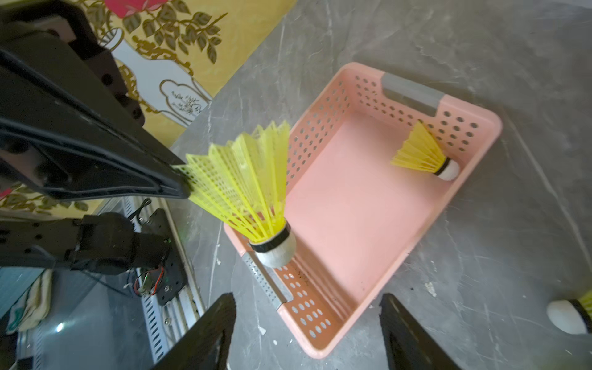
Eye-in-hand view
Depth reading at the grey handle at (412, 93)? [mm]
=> 264
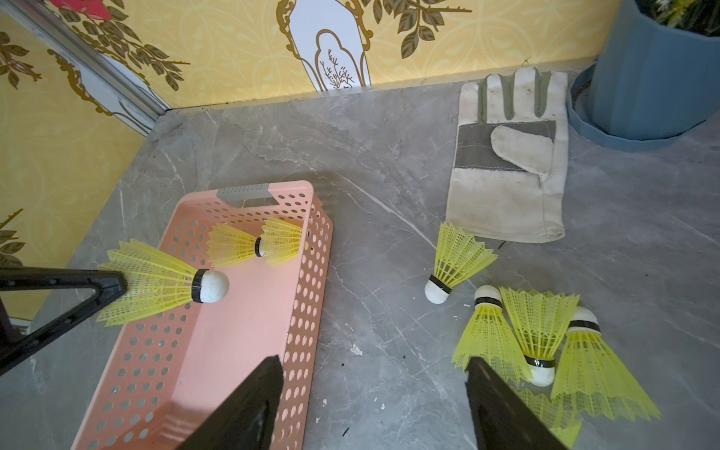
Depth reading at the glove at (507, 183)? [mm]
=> 323
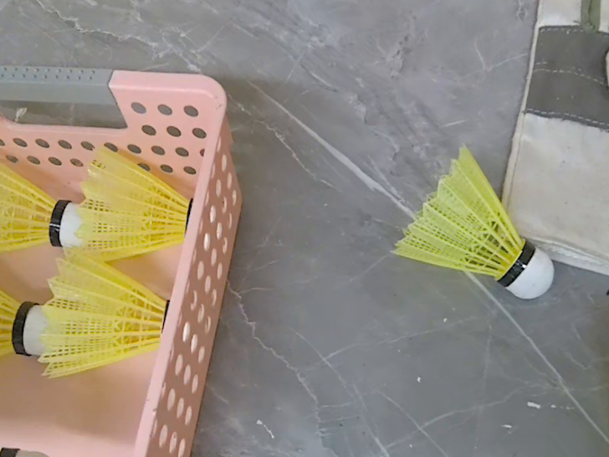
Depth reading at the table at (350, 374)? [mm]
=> 298
